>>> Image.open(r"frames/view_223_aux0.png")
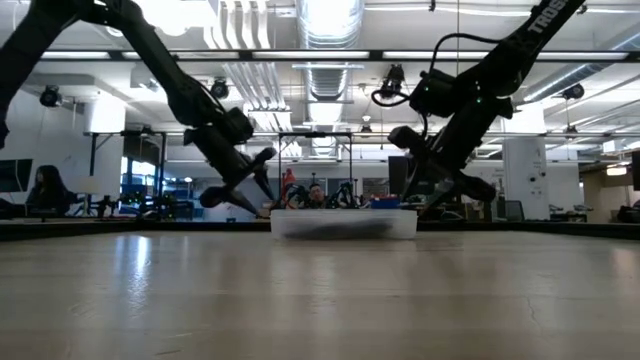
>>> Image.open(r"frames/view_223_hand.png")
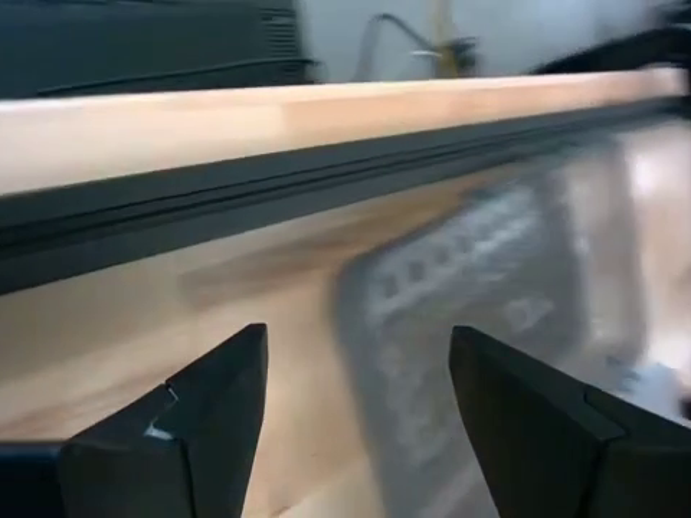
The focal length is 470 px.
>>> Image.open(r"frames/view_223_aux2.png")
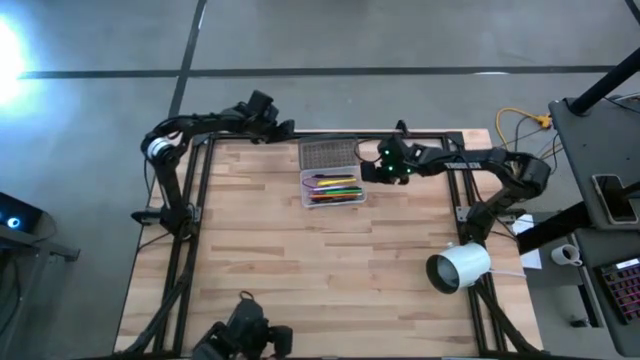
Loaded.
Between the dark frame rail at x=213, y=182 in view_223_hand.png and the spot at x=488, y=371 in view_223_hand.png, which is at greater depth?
The dark frame rail at x=213, y=182 in view_223_hand.png.
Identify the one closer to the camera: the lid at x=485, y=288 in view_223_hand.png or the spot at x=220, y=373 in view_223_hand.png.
The spot at x=220, y=373 in view_223_hand.png.
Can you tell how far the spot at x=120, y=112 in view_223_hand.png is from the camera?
141 millimetres.
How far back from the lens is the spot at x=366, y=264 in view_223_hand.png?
189 millimetres.
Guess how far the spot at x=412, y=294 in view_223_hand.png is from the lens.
204 millimetres.
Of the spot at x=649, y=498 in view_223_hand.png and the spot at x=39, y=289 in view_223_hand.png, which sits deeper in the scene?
The spot at x=39, y=289 in view_223_hand.png.
